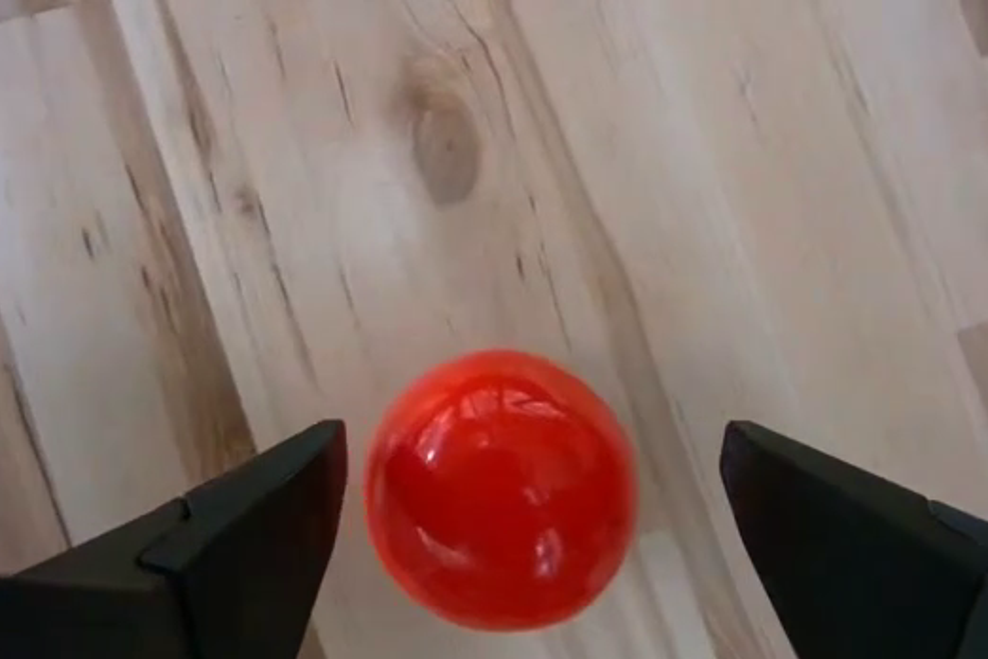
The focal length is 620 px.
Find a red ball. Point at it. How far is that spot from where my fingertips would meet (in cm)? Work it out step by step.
Where the fingertips would meet: at (549, 453), depth ~ 11.0 cm
Red ball: at (498, 464), depth ~ 11.0 cm
Ahead = object depth - fingertip depth = 11.0 - 11.0 = 0.0 cm
Right of the fingertips ~ -0.9 cm
Down from the fingertips ~ 0.2 cm
Distance = sqrt(ahead**2 + right**2 + down**2) = sqrt(0.0**2 + (-0.9)**2 + 0.2**2) = 0.9 cm
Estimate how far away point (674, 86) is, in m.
0.161
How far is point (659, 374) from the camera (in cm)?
15.4
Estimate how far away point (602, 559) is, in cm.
11.5
